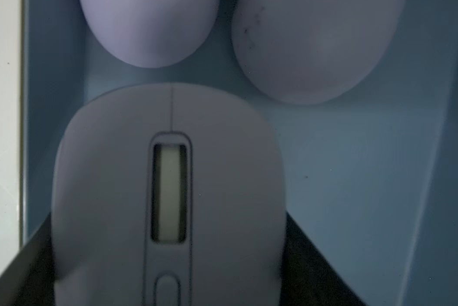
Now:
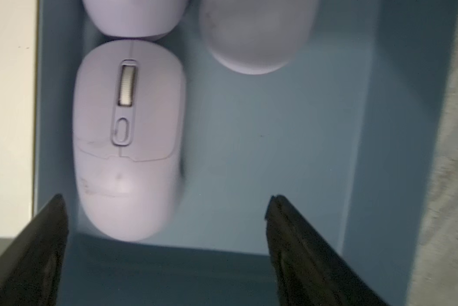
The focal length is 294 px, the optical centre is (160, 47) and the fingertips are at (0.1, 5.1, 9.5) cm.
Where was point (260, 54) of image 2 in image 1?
[318, 81]
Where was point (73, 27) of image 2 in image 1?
[72, 38]
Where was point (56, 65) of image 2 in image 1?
[49, 94]
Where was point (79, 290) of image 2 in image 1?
out of view
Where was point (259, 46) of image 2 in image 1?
[317, 71]
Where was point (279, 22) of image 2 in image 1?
[348, 42]
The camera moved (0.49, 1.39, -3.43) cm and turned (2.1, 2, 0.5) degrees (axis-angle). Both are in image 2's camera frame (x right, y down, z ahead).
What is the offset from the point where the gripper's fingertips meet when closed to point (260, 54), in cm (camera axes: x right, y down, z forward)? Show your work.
Same point in image 1: (318, 81)
Lens distortion: small
With the camera's turn undone = (318, 81) rotated by (-2.1, -2, -0.5) degrees = (306, 90)
Shift in x = 306 - 260 = 46 px
Pixels from centre = 306 - 160 = 146 px
Depth = (focal length × move right - pixels from centre × move ahead) / shift = (294 × 0.49 - 146 × (-3.43)) / 46 = (144.06 - (-500.78)) / 46 = 644.84 / 46 = 14.0 cm
Right of the camera = (x - centre x) × depth / focal length = (260 - 160) × 14.0 / 294 = 4.8 cm
Down from the camera = (y - centre y) × depth / focal length = (54 - 47) × 14.0 / 294 = 0.3 cm
From the fingertips = (right, down, depth) - fingertips = (4.8, 0.3, 14.0) - (0.1, 5.1, 9.5) = (4.7, -4.8, 4.5) cm
Between the fingers? no
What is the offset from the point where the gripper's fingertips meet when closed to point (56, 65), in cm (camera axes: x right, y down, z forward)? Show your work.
Same point in image 1: (49, 94)
Lens distortion: small
With the camera's turn undone = (49, 94) rotated by (-2.1, -2, -0.5) degrees = (37, 107)
Shift in y = 107 - 65 = 42 px
Pixels from centre = 107 - 47 = 60 px
Depth = (focal length × move down - pixels from centre × move ahead) / shift = (294 × 1.39 - 60 × (-3.43)) / 42 = (408.66 - (-205.8)) / 42 = 614.46 / 42 = 14.6 cm
Right of the camera = (x - centre x) × depth / focal length = (56 - 160) × 14.6 / 294 = -5.2 cm
Down from the camera = (y - centre y) × depth / focal length = (65 - 47) × 14.6 / 294 = 0.9 cm
From the fingertips = (right, down, depth) - fingertips = (-5.2, 0.9, 14.6) - (0.1, 5.1, 9.5) = (-5.3, -4.2, 5.1) cm
Between the fingers? no
